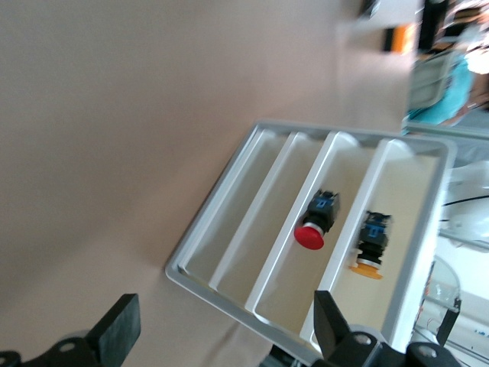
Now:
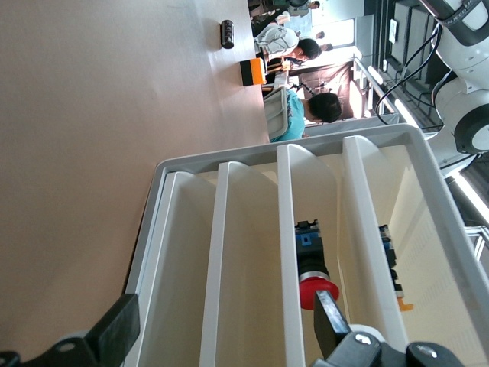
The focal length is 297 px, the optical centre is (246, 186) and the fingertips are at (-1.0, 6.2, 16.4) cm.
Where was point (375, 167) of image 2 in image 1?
[401, 169]
